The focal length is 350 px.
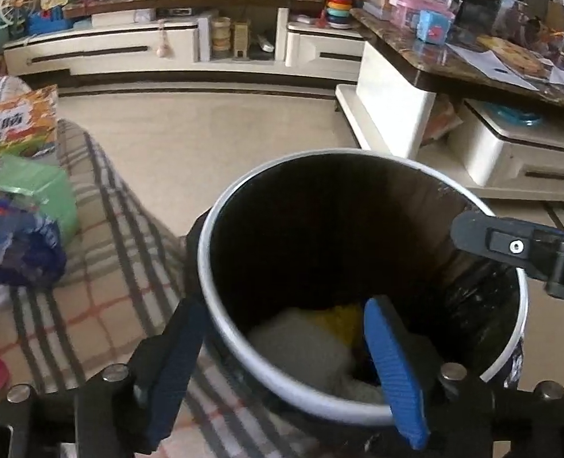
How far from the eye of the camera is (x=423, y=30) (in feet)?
2.73

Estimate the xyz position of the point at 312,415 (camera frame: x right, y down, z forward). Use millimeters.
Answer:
(13, 81, 138)

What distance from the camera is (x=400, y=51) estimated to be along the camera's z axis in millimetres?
764

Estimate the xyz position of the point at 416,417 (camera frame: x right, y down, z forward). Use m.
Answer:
(0.030, 0.043, 0.068)

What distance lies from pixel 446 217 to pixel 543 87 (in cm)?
91.5

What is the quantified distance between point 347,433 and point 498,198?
3.806 ft

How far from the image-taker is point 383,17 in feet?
3.24

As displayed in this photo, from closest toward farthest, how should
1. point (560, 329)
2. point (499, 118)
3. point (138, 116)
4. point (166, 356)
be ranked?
point (166, 356), point (560, 329), point (499, 118), point (138, 116)

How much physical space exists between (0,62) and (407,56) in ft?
6.38

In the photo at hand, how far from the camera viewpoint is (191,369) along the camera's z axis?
9.9 cm

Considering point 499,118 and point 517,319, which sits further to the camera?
point 499,118

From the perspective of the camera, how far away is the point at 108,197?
0.24 meters

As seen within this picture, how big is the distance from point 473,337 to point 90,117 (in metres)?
1.59

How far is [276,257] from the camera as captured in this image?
0.885ft

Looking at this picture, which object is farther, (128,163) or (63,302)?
(128,163)

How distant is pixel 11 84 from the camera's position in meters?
0.42

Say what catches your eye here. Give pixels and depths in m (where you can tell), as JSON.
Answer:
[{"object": "plaid seat", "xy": [96, 336], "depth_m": 0.165}, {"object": "white crumpled wad", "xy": [298, 346]}, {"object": "yellow scrap", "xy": [338, 319]}, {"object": "green pack", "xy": [32, 187], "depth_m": 0.177}, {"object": "round trash bin", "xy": [502, 280], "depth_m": 0.198}, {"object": "low cluttered table", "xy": [480, 90], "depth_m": 0.715}]

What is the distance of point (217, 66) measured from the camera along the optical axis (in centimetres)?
146.9
